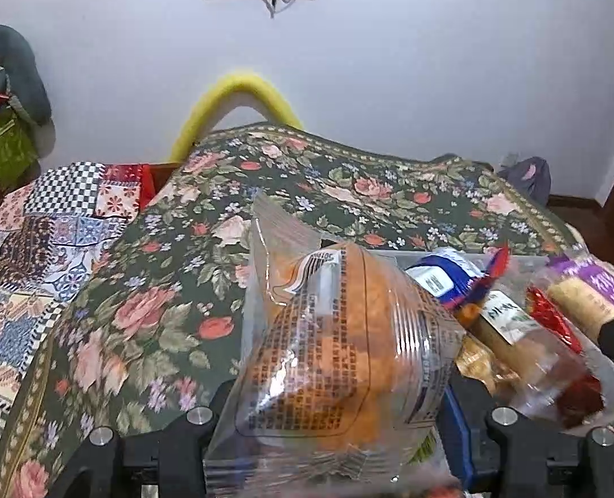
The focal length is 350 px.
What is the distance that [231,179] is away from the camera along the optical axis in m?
0.44

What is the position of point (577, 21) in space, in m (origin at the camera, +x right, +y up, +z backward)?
(1.194, 1.091, -0.984)

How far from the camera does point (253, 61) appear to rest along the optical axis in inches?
45.35

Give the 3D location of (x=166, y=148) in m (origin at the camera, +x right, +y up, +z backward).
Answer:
(-0.590, 0.414, -1.325)

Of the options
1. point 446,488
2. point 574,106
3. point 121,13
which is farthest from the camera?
point 574,106

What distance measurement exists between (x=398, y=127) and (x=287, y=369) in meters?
1.45

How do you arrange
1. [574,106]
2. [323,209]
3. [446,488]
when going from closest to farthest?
[446,488], [323,209], [574,106]

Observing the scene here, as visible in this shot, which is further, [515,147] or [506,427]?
[515,147]

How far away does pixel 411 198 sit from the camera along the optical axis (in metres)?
0.51

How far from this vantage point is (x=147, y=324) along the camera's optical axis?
0.27 m

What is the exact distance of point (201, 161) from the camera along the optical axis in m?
0.49

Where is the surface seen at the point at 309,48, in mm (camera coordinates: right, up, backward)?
(-11, 738, -1139)

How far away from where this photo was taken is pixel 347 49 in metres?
1.14

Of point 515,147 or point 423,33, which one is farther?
point 515,147

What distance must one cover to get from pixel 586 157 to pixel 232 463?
7.246ft

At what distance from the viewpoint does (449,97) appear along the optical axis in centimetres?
128.2

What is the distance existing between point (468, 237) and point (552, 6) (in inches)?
56.73

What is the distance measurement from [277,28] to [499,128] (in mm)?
1071

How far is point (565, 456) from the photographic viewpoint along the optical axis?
5.2 centimetres

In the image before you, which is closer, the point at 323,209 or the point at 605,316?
the point at 605,316

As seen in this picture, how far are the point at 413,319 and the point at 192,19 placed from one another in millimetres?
1336

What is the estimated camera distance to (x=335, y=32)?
1102mm

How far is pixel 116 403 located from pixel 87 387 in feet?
0.21
